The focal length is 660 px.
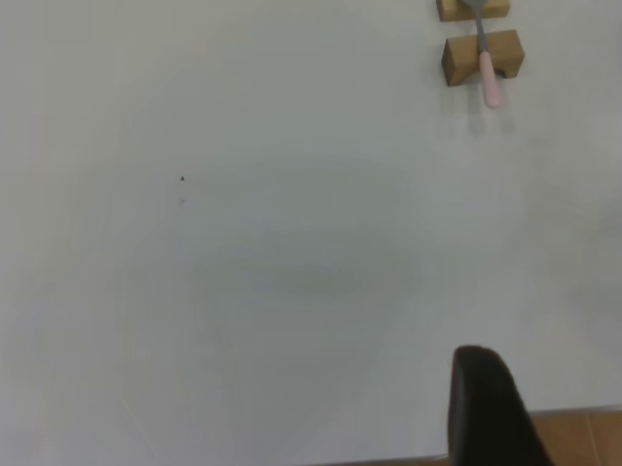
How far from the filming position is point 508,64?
22.10 inches

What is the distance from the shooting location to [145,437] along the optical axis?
17.88 inches

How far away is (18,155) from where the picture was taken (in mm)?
560

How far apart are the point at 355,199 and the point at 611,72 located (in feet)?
0.836

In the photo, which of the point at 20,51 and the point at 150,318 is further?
the point at 20,51

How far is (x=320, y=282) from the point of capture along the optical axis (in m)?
0.498

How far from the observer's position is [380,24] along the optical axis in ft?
1.998

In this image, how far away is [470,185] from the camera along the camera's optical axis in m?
0.530

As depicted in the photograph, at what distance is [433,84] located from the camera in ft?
1.892

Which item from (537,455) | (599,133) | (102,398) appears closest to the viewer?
(537,455)

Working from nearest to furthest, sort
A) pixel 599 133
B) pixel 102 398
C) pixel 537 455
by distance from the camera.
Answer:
pixel 537 455
pixel 102 398
pixel 599 133

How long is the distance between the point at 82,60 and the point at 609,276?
47.7 cm

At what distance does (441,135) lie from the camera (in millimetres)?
553

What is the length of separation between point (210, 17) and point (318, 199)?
0.712 ft

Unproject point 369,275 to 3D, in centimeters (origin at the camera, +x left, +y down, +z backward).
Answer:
(-4.4, 3.2, -49.9)

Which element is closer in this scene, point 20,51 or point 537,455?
point 537,455

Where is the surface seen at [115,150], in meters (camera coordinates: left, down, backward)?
(0.162, -0.068, -0.558)

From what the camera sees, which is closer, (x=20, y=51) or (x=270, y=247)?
(x=270, y=247)

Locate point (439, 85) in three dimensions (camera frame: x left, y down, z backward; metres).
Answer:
(-0.112, -0.128, -0.576)

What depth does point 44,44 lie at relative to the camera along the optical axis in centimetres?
61.2

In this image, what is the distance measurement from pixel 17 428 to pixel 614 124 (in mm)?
512

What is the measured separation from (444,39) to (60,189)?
1.163 feet

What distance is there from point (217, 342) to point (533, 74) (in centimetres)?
35.3
